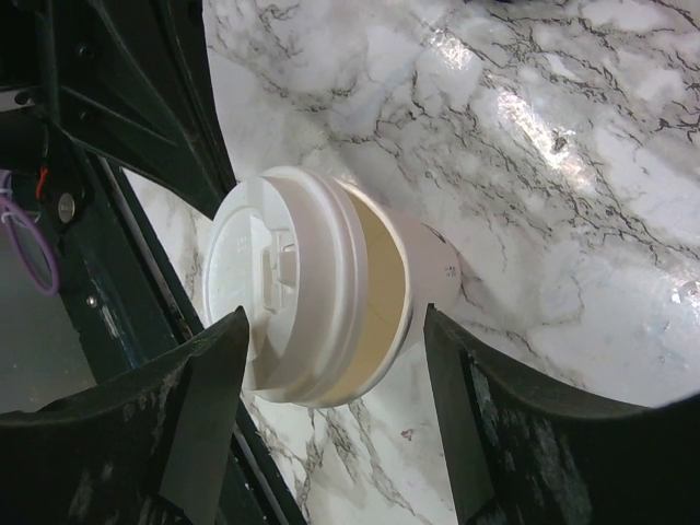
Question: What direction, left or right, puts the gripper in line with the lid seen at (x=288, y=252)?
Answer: left

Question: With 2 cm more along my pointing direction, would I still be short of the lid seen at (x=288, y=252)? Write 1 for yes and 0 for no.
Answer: 0

